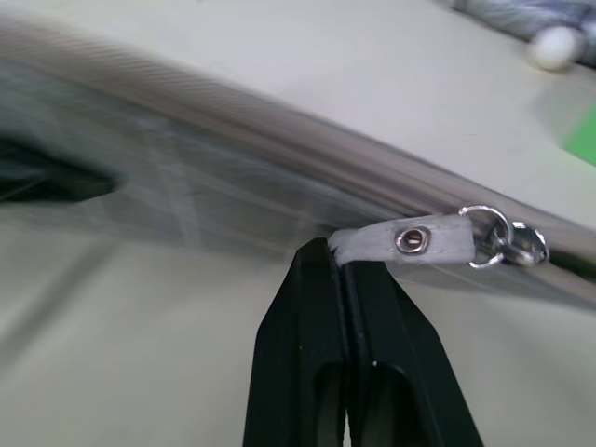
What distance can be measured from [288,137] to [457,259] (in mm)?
42

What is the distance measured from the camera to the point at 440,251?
0.240ft

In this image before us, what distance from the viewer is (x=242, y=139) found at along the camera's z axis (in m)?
0.075

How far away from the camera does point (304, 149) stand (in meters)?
0.076

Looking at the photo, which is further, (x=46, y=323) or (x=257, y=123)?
(x=46, y=323)

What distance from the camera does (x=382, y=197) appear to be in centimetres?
8.1

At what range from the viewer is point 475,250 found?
7.7 centimetres

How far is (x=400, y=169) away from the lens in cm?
7.8

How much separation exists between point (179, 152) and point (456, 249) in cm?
6.2

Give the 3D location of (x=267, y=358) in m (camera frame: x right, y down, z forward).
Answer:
(-0.004, 0.023, 0.061)

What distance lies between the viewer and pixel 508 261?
3.07 inches

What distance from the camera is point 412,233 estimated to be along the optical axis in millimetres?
74

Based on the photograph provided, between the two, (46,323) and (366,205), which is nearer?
(366,205)

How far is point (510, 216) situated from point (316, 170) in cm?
4.2

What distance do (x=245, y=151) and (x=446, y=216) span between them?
44 mm

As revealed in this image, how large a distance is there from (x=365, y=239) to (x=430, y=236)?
0.013m

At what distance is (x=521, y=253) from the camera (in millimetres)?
76

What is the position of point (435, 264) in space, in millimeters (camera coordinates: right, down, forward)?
(28, 8, 74)

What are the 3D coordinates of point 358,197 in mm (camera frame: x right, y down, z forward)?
(14, -6, 82)
